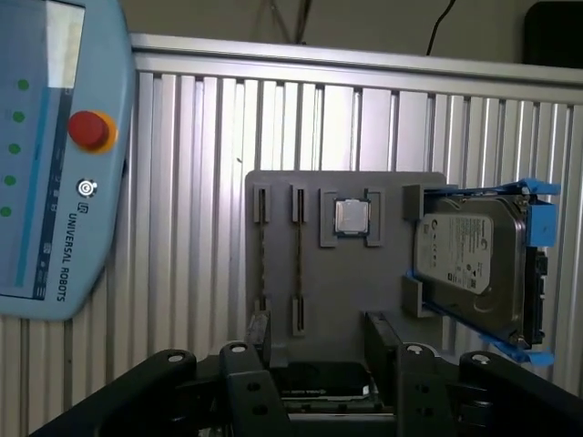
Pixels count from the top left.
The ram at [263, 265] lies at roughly 0.355 meters from the camera.
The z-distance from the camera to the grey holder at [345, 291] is 0.368 meters.
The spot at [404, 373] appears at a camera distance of 0.092 meters.
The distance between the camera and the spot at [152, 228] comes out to 0.353 meters.
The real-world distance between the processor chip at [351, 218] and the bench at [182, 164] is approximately 0.173 meters.
